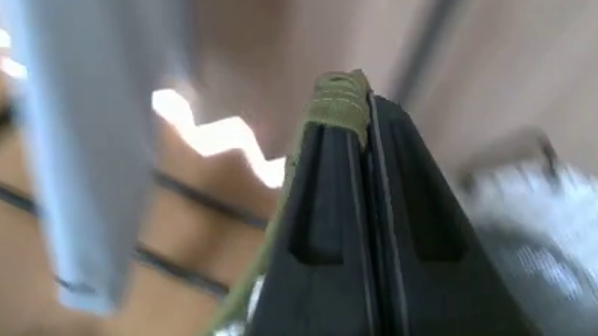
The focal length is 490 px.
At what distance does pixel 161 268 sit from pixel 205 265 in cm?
7.8

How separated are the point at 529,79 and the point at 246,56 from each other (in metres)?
0.48

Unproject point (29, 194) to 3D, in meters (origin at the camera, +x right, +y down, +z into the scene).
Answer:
(-0.502, 0.048, 0.956)

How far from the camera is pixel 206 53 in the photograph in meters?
0.92

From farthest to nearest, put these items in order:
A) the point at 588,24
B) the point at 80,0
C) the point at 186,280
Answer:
the point at 186,280, the point at 588,24, the point at 80,0

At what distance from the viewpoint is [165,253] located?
3.081ft

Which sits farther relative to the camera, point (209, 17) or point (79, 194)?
point (209, 17)

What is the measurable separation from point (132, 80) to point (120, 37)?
0.248 ft

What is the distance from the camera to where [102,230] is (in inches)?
25.27

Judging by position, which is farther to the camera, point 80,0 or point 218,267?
point 218,267

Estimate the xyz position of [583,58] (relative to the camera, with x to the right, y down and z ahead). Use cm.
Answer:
(42.3, -16.2, 69.7)

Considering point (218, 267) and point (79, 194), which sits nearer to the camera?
point (79, 194)

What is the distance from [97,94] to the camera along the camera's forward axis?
1.726 feet

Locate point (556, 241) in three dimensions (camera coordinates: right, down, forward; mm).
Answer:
(387, 110, 727)

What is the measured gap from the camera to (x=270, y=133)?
1033 mm

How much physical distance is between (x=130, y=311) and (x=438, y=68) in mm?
663

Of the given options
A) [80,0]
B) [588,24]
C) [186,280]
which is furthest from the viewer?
[186,280]

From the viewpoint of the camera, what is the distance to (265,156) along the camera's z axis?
1058mm

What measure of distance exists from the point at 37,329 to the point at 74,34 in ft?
1.97

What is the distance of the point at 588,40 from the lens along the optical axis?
0.67m

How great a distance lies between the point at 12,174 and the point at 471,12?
34.08 inches

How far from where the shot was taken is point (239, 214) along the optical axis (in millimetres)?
995

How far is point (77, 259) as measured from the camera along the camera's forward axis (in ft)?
2.06
